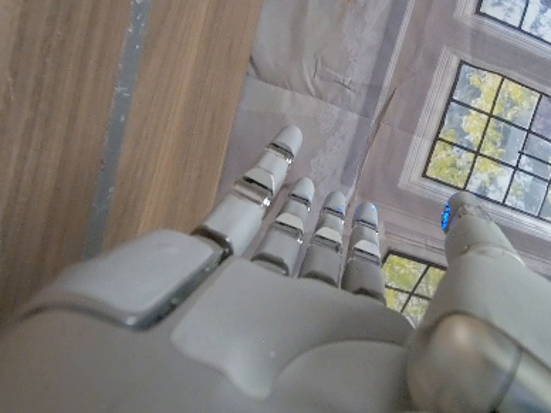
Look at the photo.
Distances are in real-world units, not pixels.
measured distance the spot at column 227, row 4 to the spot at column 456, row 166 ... 35.0cm
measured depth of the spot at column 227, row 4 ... 33.7cm
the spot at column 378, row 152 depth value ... 43.5cm
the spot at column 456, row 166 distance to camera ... 42.1cm
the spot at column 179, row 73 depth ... 28.3cm
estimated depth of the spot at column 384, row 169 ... 43.6cm
